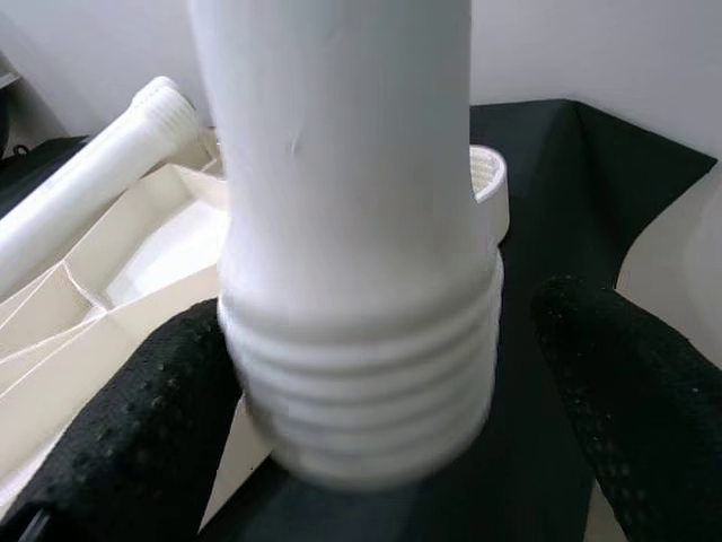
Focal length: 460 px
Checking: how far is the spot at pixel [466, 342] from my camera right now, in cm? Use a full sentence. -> The spot at pixel [466, 342] appears at a camera distance of 7.6 centimetres.
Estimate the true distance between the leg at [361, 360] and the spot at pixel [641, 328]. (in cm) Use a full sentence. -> A string stretched from the leg at [361, 360] to the spot at pixel [641, 328] would measure 4.5 centimetres.
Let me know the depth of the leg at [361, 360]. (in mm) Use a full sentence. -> The estimated depth of the leg at [361, 360] from the camera is 66 millimetres.
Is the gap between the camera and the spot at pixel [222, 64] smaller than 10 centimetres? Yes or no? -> Yes
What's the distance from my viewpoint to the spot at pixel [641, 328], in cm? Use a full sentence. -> Along the camera's viewing axis, the spot at pixel [641, 328] is 7.2 centimetres out.
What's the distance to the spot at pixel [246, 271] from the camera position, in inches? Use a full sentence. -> Seen from the camera, the spot at pixel [246, 271] lies at a depth of 2.8 inches.
